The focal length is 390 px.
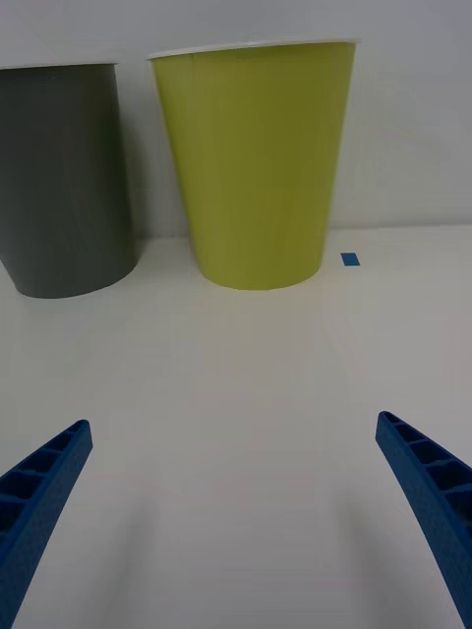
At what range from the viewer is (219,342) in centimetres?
35.9

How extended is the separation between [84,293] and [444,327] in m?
0.387

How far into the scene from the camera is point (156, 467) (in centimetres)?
24.9

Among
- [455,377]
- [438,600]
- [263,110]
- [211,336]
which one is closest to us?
[438,600]

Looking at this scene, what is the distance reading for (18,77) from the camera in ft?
1.042

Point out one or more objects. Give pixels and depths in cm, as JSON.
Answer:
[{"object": "gray bin", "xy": [60, 178], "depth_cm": 37.8}, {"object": "light green bin", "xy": [258, 162], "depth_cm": 35.2}]

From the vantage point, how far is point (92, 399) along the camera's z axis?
30.5 centimetres

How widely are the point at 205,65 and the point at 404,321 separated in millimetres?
285

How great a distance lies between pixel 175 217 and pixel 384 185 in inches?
11.91

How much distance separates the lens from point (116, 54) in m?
0.458

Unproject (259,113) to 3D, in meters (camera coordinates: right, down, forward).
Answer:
(0.021, -0.171, 0.325)

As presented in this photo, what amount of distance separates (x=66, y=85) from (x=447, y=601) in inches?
17.70

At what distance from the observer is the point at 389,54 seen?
0.449 meters

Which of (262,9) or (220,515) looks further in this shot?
(262,9)

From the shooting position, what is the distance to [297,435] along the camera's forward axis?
0.263 metres

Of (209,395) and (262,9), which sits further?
(262,9)

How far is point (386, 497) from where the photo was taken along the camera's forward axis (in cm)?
22.2

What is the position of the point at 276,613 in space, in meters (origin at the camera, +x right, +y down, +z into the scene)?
(0.020, 0.140, 0.178)
